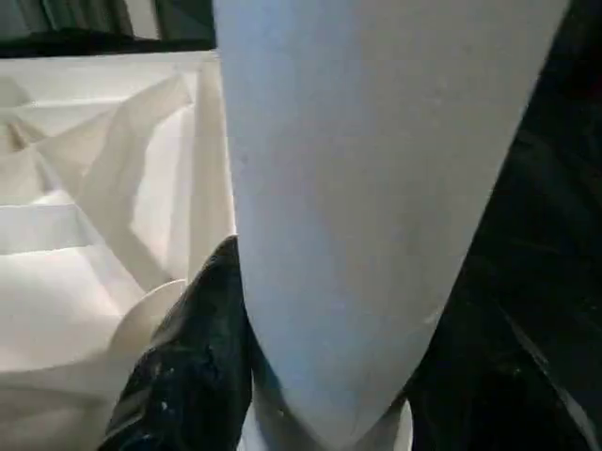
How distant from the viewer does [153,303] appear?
0.578 ft

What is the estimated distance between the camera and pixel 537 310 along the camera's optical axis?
0.690 feet

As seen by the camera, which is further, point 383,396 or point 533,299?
point 533,299

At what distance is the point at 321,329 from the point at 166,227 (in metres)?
0.20

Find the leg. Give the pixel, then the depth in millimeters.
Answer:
(358,188), 50 millimeters

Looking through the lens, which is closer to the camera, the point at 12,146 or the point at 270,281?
the point at 270,281

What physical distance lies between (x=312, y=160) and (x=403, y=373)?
0.167ft

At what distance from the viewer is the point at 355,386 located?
0.235 ft

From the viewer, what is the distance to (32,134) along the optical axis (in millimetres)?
337

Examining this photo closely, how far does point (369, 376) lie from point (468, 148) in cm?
4.6

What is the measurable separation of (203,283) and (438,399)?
5.2 centimetres

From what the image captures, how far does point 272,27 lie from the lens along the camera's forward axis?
4.3cm

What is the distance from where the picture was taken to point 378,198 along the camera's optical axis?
0.05m

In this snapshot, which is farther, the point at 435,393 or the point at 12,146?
the point at 12,146

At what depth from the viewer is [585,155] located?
36.2 cm

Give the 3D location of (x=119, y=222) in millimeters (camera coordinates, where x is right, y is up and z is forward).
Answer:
(-120, 4, 244)

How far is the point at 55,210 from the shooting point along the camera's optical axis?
0.22 m

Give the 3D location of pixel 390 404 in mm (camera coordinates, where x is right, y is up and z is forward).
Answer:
(19, -38, 80)
